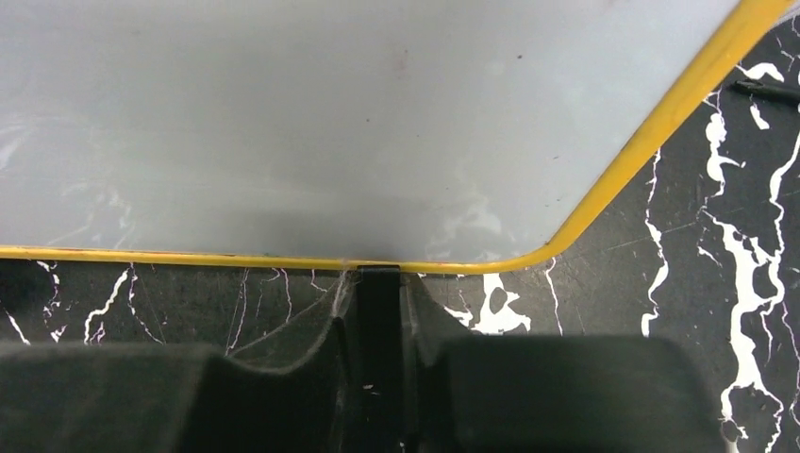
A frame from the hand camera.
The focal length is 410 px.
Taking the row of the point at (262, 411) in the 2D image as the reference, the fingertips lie above it.
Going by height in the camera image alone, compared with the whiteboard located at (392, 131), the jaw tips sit lower.
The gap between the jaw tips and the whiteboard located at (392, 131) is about 3.0 inches.
